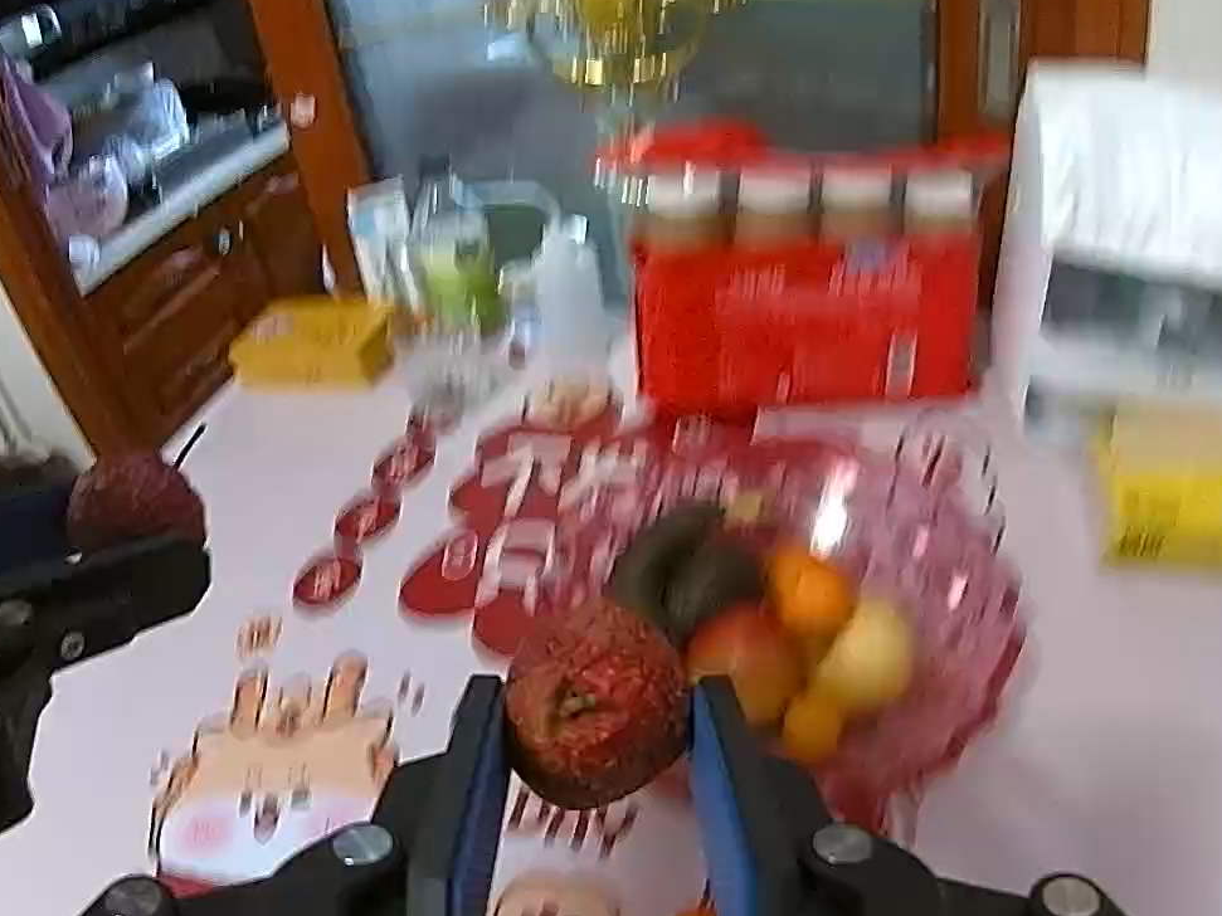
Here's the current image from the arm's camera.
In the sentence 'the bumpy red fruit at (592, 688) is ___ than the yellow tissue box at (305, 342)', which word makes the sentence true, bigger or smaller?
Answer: smaller
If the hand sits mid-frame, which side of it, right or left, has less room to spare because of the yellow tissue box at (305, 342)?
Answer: left
